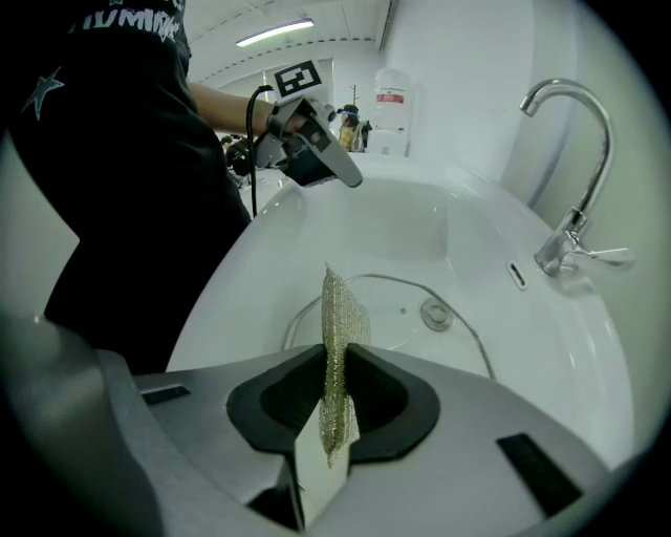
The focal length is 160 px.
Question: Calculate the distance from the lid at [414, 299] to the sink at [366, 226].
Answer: 227 mm

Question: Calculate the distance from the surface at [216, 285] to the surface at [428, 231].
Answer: 470 mm

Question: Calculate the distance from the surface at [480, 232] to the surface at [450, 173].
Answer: 303 mm

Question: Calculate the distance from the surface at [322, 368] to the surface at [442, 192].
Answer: 473 mm

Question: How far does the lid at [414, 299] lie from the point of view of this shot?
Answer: 284 mm

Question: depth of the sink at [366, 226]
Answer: 412 mm

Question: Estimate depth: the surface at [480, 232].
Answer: 248 mm

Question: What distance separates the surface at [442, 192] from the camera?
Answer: 353 mm

